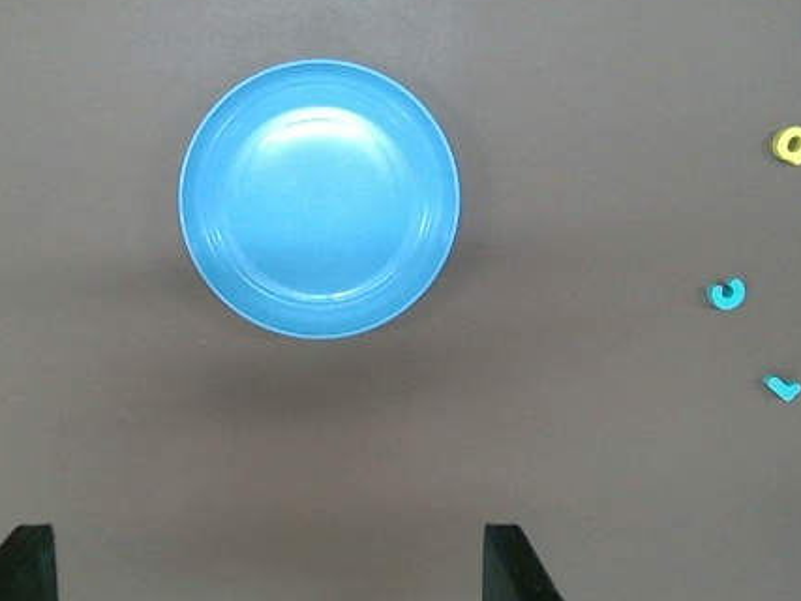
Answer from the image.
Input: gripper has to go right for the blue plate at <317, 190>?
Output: Yes.
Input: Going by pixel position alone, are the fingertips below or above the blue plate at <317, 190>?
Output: Below.
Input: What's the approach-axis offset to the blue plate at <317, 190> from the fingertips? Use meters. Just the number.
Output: 0.377
